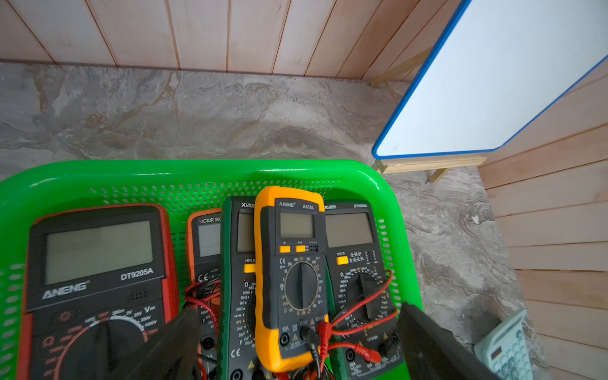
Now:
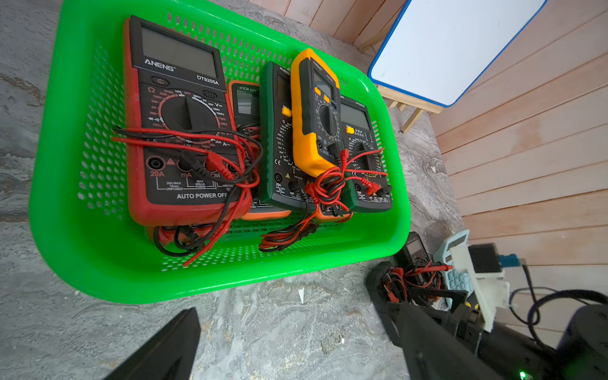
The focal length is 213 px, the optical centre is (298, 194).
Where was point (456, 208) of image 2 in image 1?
[508, 265]
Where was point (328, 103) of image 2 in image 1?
[303, 253]
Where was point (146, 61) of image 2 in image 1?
[46, 294]
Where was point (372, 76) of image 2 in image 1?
[379, 154]
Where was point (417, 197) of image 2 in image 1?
[452, 268]
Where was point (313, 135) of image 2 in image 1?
[274, 332]
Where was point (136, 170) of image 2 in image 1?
out of view
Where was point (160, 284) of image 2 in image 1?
out of view
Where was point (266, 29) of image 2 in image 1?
[219, 162]
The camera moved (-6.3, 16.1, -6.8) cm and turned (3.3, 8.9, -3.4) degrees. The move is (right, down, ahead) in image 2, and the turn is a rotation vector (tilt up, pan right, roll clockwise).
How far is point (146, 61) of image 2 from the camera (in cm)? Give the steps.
In image 1: (46, 294)
Lens distortion: small, but non-square pixels can throw off triangulation
Depth ≈ 17.7 cm
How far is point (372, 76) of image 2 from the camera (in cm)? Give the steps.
In image 1: (379, 154)
Lens distortion: small, but non-square pixels can throw off triangulation
Depth ≈ 36.6 cm
